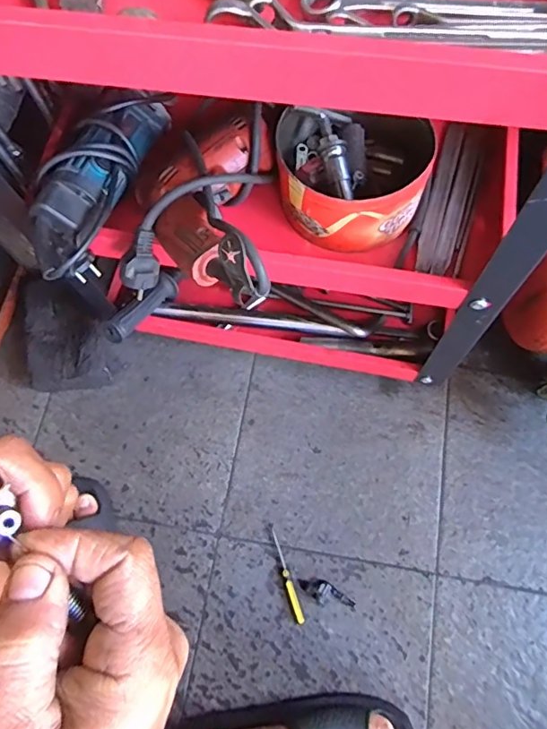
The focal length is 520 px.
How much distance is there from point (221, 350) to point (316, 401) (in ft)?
0.547

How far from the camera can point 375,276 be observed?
51.6 cm

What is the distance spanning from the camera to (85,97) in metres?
0.549

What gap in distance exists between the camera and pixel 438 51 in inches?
11.34

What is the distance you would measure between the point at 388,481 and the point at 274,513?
16.6cm

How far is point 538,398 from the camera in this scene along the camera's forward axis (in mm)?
757

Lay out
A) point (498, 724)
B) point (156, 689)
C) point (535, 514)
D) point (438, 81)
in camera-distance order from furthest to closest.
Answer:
point (535, 514), point (498, 724), point (438, 81), point (156, 689)

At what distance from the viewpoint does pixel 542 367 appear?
0.763 metres

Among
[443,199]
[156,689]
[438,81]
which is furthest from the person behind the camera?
[443,199]

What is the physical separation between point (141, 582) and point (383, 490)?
575mm

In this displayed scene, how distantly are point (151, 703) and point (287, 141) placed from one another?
0.500m

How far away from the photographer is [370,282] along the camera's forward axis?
519mm

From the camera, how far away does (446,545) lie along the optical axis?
0.702m

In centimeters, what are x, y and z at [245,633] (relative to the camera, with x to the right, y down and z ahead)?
(-3.6, 34.5, 68.5)

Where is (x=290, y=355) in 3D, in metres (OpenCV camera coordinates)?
(0.024, -0.012, 0.729)

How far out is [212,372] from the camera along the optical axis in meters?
0.800

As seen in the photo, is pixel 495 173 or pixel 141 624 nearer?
pixel 141 624

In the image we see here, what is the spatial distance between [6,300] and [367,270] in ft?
1.947

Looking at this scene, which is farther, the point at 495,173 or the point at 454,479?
the point at 454,479

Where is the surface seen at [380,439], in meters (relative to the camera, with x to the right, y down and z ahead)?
(0.156, 0.109, 0.758)

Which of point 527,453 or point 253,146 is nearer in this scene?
point 253,146

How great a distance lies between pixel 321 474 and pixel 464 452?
206mm

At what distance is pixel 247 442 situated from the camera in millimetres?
764
